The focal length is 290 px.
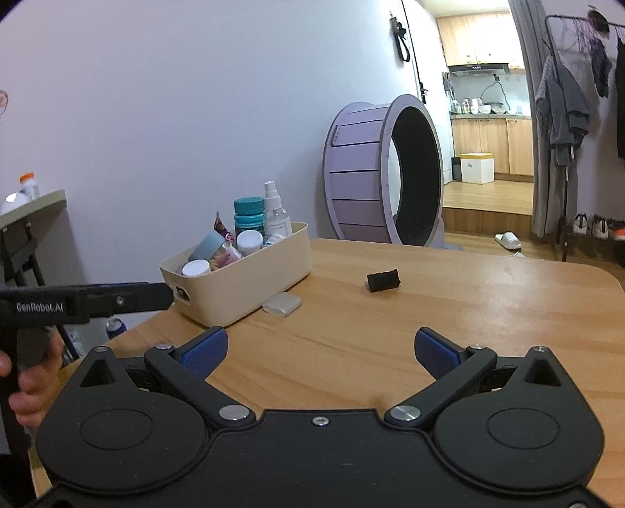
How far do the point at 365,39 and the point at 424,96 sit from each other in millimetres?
987

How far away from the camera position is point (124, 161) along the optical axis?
68.5 centimetres

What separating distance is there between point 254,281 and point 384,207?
82.6 cm

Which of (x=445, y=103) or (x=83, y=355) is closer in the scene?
(x=83, y=355)

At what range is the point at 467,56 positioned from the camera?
2.572 meters

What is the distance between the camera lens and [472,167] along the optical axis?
267.4 cm

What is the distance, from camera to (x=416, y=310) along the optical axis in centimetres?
29.4

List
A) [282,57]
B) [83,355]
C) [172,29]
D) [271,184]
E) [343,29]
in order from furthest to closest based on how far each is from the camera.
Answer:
1. [343,29]
2. [282,57]
3. [172,29]
4. [83,355]
5. [271,184]

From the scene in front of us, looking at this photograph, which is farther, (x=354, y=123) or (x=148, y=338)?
(x=354, y=123)

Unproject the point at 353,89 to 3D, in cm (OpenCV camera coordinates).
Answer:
(18.7, -95.9, 144.1)

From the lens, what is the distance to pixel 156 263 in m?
0.821

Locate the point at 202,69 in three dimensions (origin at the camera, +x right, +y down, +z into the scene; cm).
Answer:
(-40.9, -66.2, 80.2)

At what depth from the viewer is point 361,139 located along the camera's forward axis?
1.078 m

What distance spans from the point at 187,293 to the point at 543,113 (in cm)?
177.3

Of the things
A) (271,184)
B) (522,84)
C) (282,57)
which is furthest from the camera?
(522,84)

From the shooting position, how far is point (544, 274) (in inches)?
11.74

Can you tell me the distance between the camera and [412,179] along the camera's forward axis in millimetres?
1683

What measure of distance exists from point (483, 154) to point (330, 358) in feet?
10.484

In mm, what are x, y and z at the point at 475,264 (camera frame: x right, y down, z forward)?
(213, 7, 362)

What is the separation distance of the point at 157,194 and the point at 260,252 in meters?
0.664

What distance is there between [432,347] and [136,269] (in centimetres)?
89.5

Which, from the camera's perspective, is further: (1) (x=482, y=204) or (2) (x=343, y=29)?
(1) (x=482, y=204)

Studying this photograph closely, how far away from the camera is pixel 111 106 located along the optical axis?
605mm
